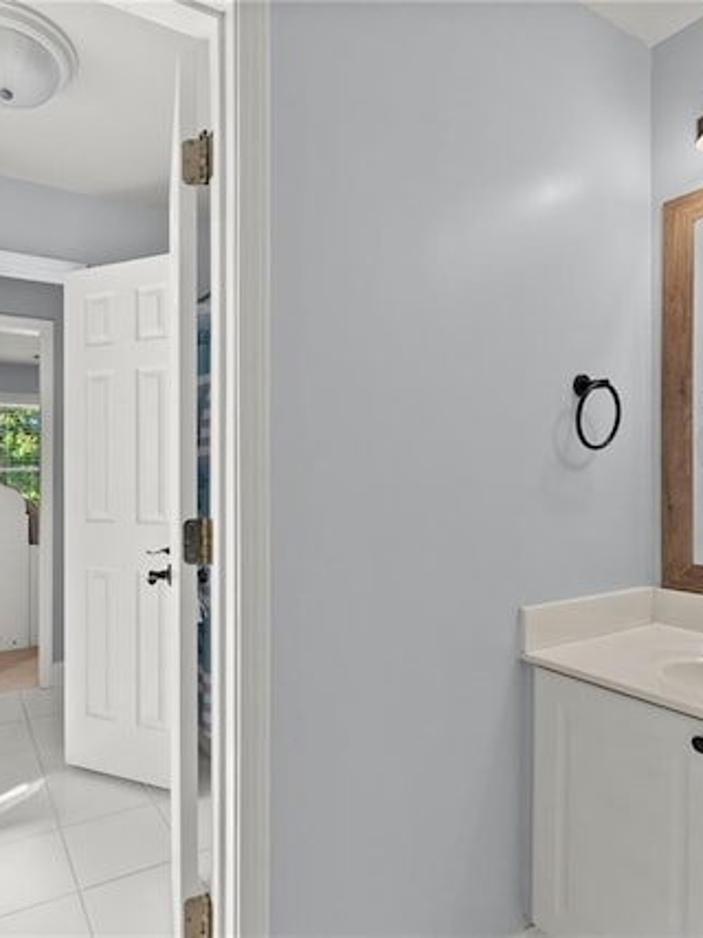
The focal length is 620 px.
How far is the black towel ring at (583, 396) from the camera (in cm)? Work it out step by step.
Opposite edges: (587, 374), (592, 451)
Real span ~ 20.3 cm
Span in the image = sqrt((592 - 587)**2 + (451 - 374)**2) = 77 px
Distance from the camera = focal length * real span / span in the image = 620 * 20.3 / 77 = 163.5 cm
